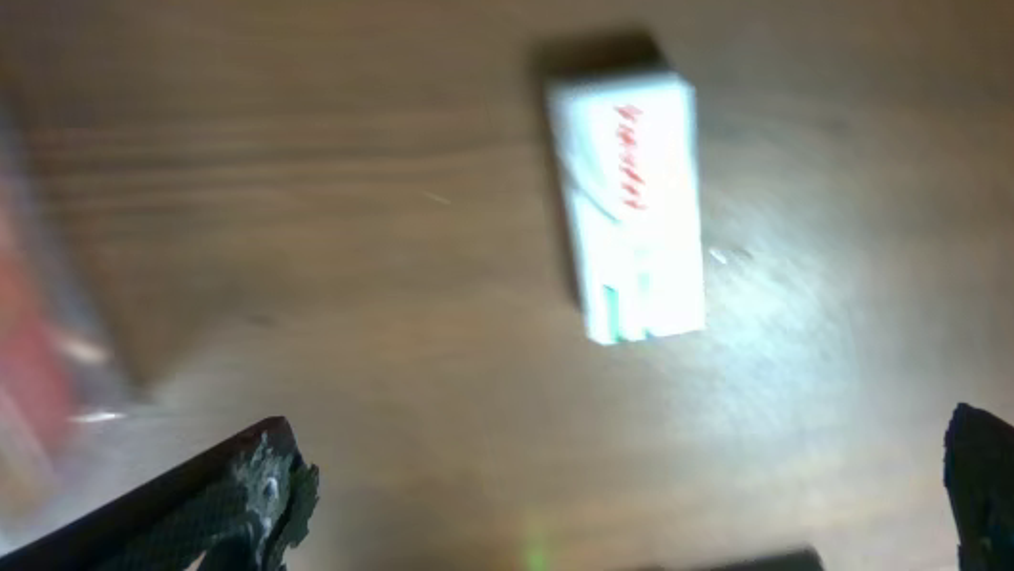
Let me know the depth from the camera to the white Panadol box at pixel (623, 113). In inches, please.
I'd say 9.6 inches.
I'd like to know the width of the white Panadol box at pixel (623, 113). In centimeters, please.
I'd put it at 5.6 centimeters.
